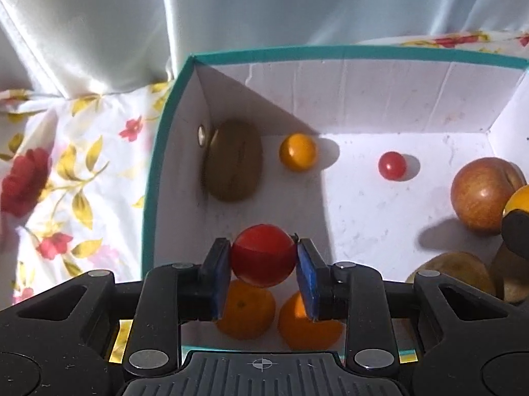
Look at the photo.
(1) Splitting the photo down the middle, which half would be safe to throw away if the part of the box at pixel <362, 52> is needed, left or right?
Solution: left
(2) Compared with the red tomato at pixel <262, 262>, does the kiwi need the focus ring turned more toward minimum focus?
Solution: no
